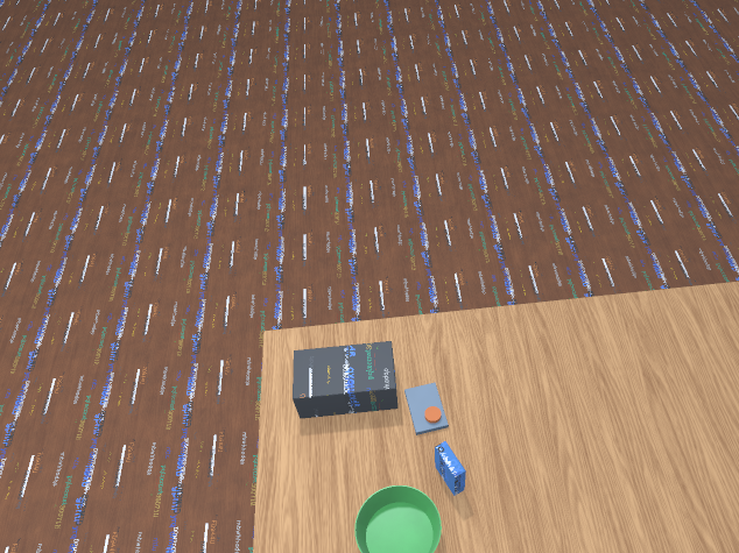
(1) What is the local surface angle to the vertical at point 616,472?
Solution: 90 degrees.
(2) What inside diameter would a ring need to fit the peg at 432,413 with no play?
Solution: 2.4 centimeters.
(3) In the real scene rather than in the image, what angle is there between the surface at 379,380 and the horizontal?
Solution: 0 degrees.
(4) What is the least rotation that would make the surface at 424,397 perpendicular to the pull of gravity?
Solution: 0 degrees.
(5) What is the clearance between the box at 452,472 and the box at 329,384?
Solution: 10.7 centimeters.
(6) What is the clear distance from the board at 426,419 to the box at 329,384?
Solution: 1.2 centimeters.
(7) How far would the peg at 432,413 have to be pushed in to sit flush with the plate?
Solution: 0.7 centimeters.
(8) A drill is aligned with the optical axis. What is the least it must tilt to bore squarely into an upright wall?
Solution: 49 degrees.
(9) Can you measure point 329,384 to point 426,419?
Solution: 15.0 centimeters.
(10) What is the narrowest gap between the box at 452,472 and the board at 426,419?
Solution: 4.9 centimeters.
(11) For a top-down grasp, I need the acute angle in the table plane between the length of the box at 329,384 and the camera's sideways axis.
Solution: 3 degrees.
